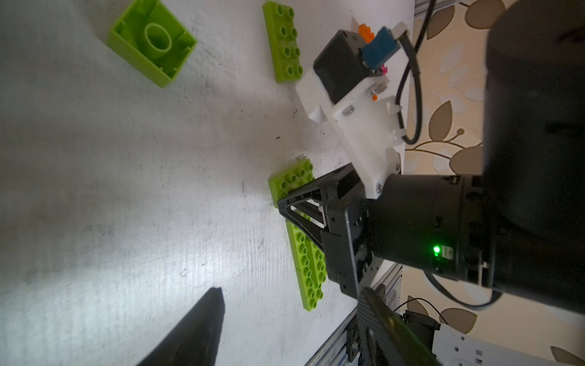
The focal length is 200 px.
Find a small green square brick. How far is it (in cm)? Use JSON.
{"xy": [295, 176], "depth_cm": 22.3}
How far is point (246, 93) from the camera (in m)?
0.182
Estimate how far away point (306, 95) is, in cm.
15.4
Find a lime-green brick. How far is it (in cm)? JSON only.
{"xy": [151, 40], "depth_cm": 11.5}
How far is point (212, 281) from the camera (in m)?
0.170
